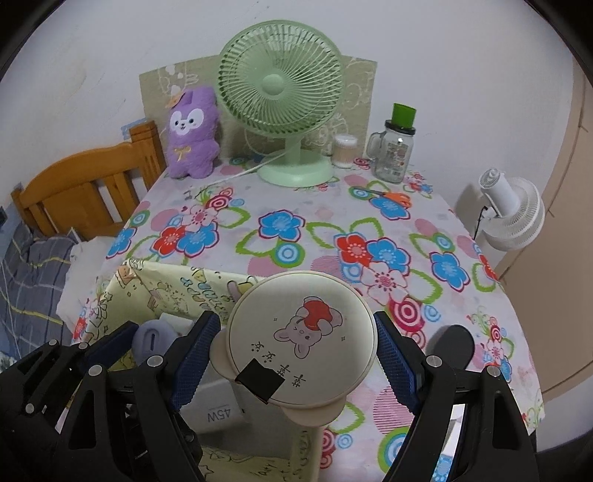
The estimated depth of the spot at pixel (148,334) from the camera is 12.2 cm.
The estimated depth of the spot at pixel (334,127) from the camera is 51.7 cm.
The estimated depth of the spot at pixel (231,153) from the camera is 54.9 cm.
